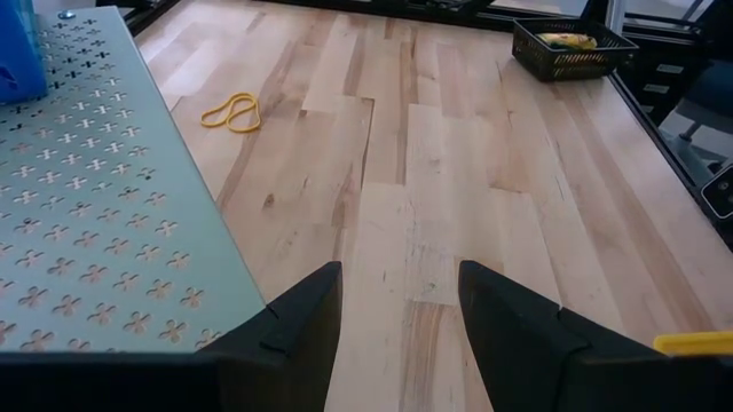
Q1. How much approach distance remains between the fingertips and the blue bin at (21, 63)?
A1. 8.0 cm

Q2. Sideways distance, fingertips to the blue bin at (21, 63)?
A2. 16.6 cm to the left

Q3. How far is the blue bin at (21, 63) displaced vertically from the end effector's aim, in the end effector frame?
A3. 6.1 cm up

